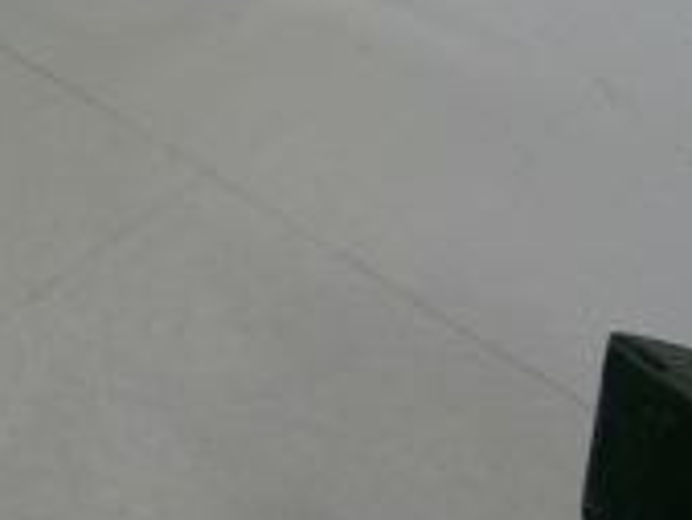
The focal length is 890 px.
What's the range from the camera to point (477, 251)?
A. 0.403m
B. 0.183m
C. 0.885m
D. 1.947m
B
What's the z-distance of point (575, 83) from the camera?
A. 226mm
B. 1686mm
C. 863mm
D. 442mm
A
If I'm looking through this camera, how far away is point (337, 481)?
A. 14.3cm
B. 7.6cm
A
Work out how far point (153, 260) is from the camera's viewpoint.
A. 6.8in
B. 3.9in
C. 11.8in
A
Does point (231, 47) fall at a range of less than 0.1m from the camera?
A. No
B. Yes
A
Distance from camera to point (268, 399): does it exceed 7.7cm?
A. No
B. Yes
B
